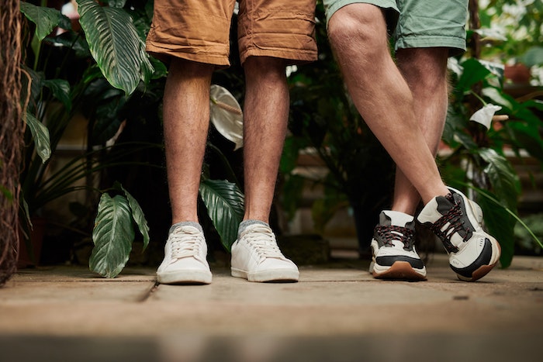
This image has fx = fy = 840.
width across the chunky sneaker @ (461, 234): 0.3 ft
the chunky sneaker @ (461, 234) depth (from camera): 5.5 ft
